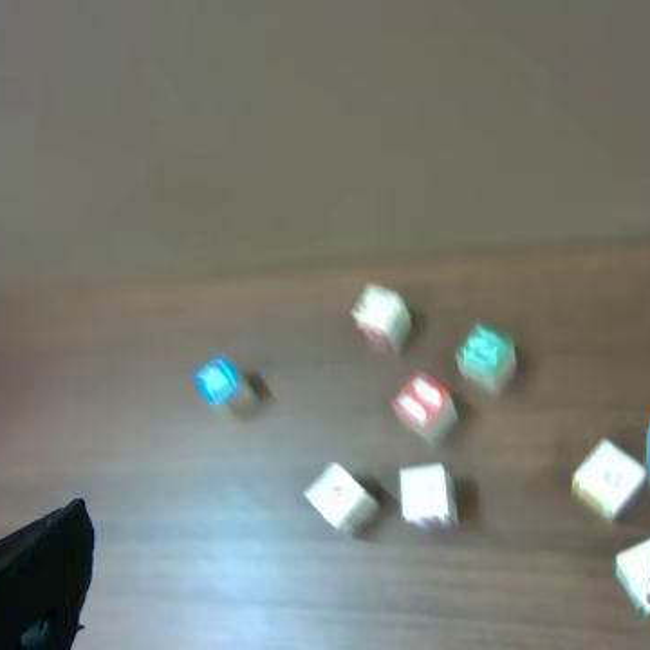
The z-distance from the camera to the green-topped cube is 16 inches.
